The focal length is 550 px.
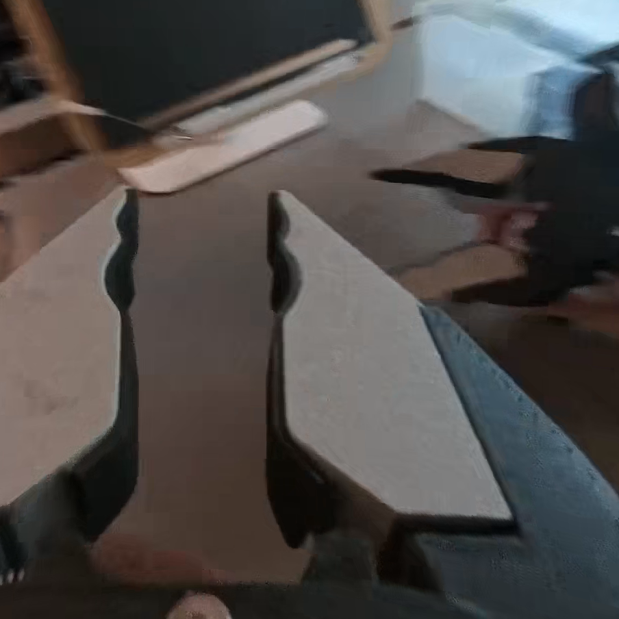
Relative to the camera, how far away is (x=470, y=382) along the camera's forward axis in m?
0.087

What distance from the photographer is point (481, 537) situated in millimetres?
70

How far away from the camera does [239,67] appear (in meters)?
0.448

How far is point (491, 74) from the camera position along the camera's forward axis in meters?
0.533

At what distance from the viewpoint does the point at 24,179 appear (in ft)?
1.758

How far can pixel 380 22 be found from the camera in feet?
1.705

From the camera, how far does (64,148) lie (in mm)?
573

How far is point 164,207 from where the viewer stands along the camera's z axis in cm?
50.7

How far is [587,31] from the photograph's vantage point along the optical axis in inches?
25.59

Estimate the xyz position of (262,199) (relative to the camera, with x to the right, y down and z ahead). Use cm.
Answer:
(-5.0, -11.0, 51.3)
